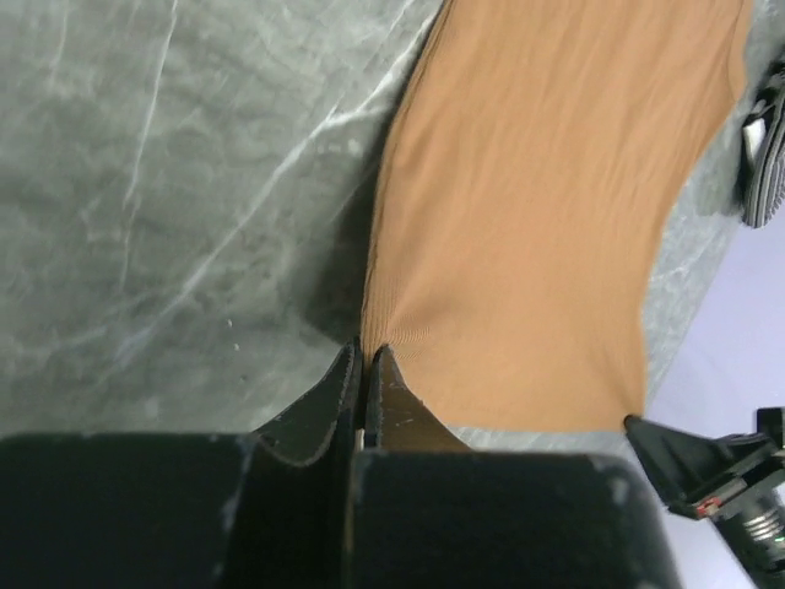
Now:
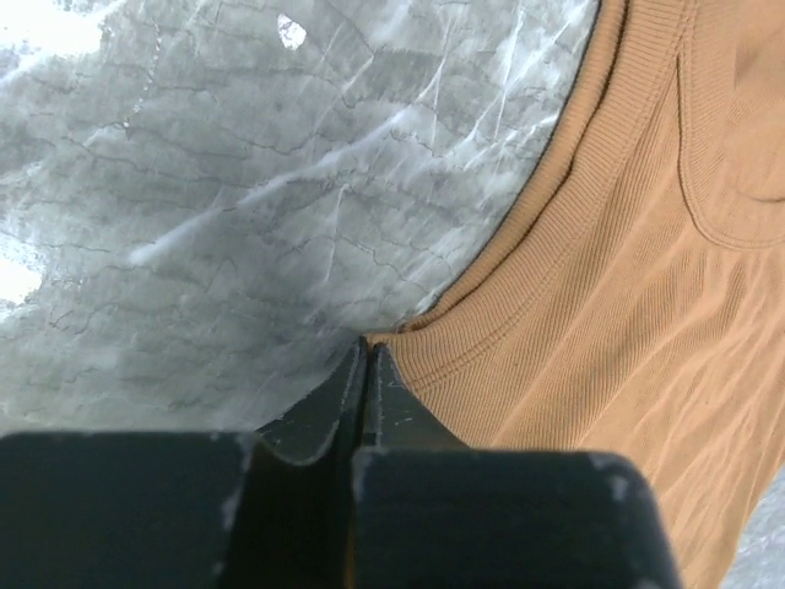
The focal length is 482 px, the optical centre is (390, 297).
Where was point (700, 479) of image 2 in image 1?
[655, 165]
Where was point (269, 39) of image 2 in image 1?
out of view
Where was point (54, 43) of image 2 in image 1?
out of view
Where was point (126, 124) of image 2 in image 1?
out of view
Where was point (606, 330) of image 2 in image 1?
out of view
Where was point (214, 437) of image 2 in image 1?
on the gripper
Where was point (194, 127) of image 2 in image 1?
out of view
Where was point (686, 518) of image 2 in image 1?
[642, 203]
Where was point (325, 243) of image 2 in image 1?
out of view
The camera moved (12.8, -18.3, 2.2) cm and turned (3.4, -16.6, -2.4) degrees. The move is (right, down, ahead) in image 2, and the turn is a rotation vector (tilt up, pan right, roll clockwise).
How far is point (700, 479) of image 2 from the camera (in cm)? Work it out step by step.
Match in image 1: (655, 165)
Lens distortion: small
Without the rotation = (655, 165) rotated by (-3.4, 16.6, 2.4) degrees = (878, 184)
Disparity in y = 184 - 479 = -295 px
Pixels from centre = 184 - 297 = -113 px
Depth = (focal length * move down - pixels from centre * move ahead) / disparity = (482 * (-18.3) - (-113) * 2.2) / (-295) = (-8820.6 - (-248.6)) / (-295) = -8572 / (-295) = 29.1 cm
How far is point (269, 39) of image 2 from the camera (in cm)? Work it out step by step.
Match in image 1: out of view, so can't triangulate
Estimated depth: about 11.2 cm
